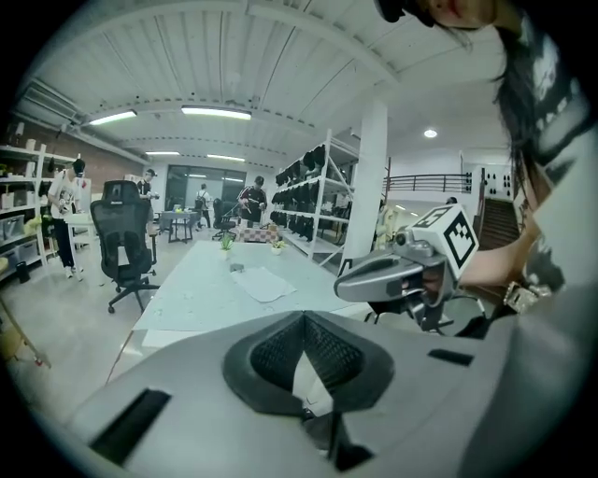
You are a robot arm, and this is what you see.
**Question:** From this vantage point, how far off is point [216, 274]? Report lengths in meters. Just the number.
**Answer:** 0.48

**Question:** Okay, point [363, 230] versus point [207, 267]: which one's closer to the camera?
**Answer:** point [207, 267]

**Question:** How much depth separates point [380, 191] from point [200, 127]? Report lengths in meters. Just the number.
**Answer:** 0.99

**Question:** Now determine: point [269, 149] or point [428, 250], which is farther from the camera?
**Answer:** point [269, 149]

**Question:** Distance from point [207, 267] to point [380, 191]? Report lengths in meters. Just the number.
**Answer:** 1.85

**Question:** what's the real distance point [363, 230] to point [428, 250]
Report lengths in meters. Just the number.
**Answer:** 1.58

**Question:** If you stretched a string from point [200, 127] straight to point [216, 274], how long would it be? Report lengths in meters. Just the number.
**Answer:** 4.26

